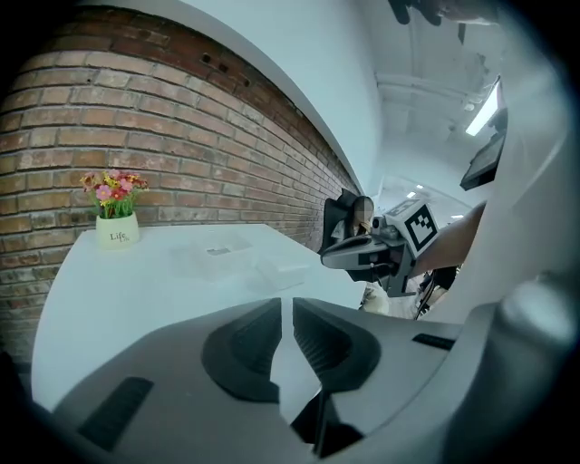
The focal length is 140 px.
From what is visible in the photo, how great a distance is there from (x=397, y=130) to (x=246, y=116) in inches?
131.85

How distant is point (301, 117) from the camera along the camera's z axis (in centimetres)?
67.3

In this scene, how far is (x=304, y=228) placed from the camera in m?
1.27

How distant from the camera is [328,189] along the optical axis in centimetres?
135.7

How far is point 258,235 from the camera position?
0.60m

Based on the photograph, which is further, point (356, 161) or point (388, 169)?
point (388, 169)

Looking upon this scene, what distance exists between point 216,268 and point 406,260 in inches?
13.21

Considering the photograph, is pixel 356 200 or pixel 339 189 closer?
pixel 356 200

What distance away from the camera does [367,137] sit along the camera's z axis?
1.34 meters

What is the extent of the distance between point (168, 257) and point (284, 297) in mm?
299

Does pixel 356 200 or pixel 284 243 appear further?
pixel 356 200

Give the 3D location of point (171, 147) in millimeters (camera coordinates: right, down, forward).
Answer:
(-380, -278, 319)

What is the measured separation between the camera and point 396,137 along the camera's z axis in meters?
2.08

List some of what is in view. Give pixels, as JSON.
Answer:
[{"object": "brick wall", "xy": [137, 119]}]

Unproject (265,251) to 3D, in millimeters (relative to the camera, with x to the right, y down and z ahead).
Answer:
(-81, 67, 477)

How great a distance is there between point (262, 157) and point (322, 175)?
2.243 ft

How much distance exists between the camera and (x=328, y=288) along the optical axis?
0.37m

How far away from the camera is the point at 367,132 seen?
1.29m
